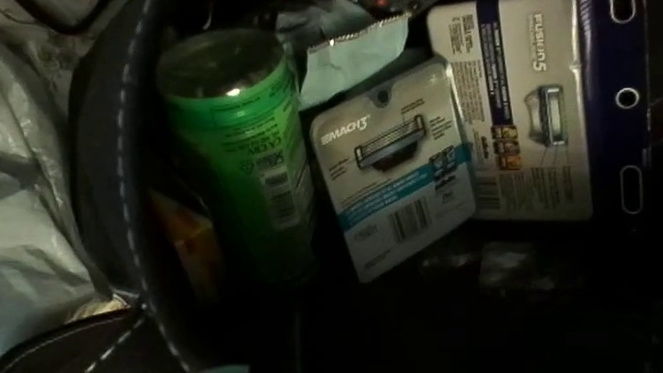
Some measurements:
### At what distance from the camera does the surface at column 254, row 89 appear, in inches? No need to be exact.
12 inches.

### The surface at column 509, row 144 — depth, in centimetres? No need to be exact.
Depth: 40 centimetres.

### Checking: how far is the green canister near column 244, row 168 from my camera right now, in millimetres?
342 millimetres from the camera.

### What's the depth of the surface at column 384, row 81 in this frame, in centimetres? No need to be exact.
Its depth is about 39 centimetres.

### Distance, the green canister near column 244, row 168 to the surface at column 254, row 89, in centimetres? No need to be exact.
Roughly 4 centimetres in a straight line.

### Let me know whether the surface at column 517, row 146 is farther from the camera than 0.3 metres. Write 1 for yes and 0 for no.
1

